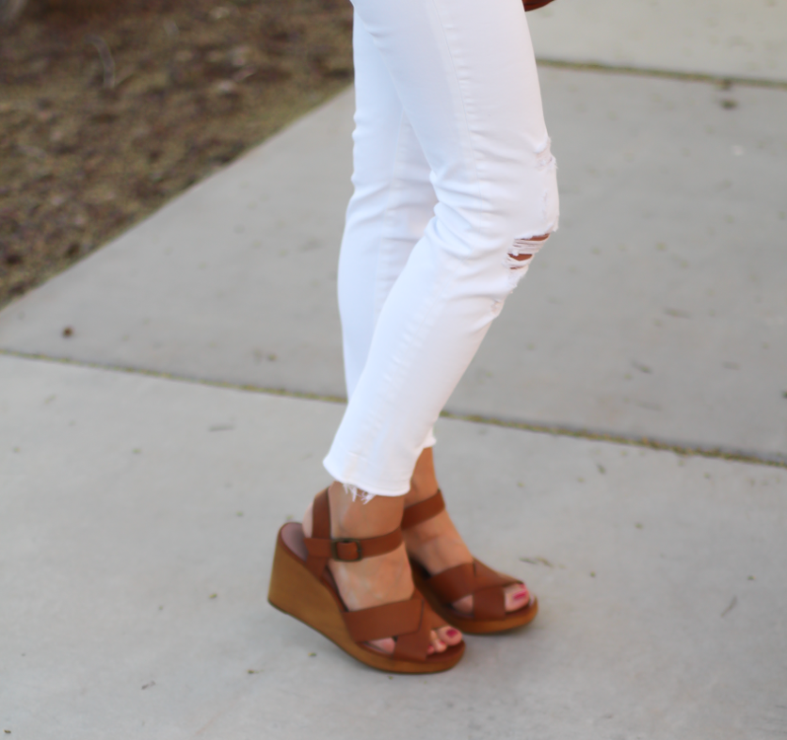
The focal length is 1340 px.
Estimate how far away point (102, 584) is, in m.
1.68
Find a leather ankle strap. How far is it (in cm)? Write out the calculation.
Pixel: (341, 544)
Opposite edges: (304, 538), (394, 549)
Size in pixels = sqrt((394 - 304)^2 + (549 - 538)^2) = 91 px
Actual size: about 10.4 cm
Distance = focal length * actual size / size in pixels = 1340 * 10.4 / 91 = 153.1 cm
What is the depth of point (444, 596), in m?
1.61
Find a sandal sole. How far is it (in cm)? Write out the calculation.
Pixel: (329, 618)
Opposite edges: (271, 572), (437, 672)
Size in pixels = sqrt((437 - 271)^2 + (672 - 572)^2) = 194 px
Actual size: about 22.5 cm
Distance = focal length * actual size / size in pixels = 1340 * 22.5 / 194 = 155.4 cm
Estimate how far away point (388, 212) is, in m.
1.52
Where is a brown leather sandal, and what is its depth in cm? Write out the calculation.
Pixel: (329, 608)
Opposite edges: (278, 537), (440, 670)
Size in pixels = sqrt((440 - 278)^2 + (670 - 537)^2) = 210 px
Actual size: about 24.1 cm
Distance = focal length * actual size / size in pixels = 1340 * 24.1 / 210 = 153.8 cm
